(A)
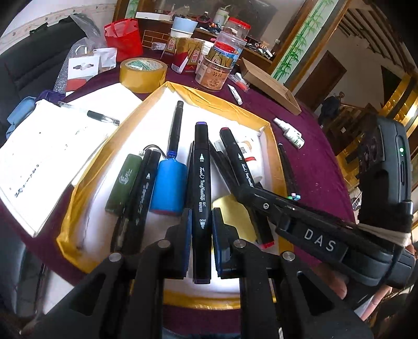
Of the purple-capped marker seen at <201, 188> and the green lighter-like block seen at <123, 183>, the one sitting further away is the green lighter-like block.
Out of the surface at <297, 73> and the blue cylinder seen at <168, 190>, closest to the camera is the blue cylinder seen at <168, 190>.
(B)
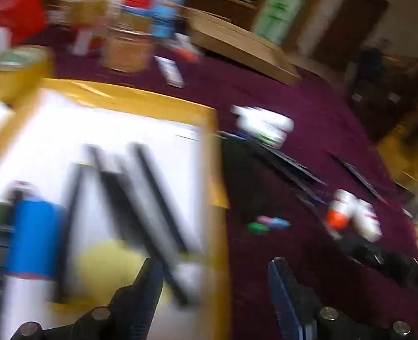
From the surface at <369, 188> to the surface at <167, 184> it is 15 in.
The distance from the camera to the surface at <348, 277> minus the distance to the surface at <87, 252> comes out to 4 in.
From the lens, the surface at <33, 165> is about 9 in away.
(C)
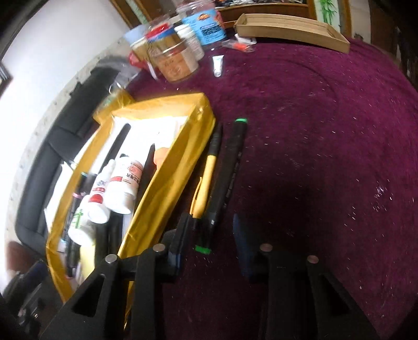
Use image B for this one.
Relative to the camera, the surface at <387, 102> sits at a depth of 116 in.
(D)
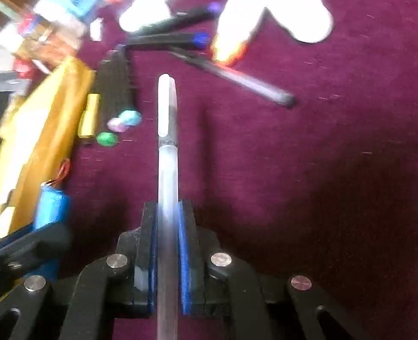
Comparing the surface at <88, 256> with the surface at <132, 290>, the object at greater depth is the surface at <88, 256>.
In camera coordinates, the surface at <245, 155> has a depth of 6 in.
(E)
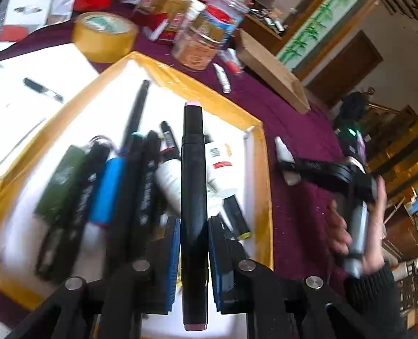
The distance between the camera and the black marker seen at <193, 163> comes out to 5 in.
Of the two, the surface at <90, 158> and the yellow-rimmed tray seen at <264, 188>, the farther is the yellow-rimmed tray seen at <264, 188>.
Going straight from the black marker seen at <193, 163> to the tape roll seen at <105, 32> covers 11 in.
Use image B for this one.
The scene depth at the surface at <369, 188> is 17 in.
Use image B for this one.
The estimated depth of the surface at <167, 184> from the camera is 10 in.
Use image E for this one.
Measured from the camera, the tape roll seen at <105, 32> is 10 in away.
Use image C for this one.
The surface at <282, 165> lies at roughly 6 in from the camera.
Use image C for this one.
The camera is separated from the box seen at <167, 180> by 5 in.
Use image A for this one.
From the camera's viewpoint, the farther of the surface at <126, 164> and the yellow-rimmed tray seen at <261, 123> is the yellow-rimmed tray seen at <261, 123>.
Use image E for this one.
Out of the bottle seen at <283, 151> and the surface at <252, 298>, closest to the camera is the surface at <252, 298>.
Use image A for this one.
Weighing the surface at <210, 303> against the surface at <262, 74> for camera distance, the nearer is the surface at <210, 303>.
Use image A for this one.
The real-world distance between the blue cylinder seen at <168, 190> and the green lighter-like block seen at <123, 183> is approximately 2 in.
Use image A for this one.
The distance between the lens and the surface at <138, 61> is 12 in.
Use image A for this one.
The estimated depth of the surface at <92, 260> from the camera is 4 in.
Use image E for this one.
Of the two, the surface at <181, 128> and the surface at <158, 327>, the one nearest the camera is the surface at <158, 327>.
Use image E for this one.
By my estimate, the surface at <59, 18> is 26 in from the camera.
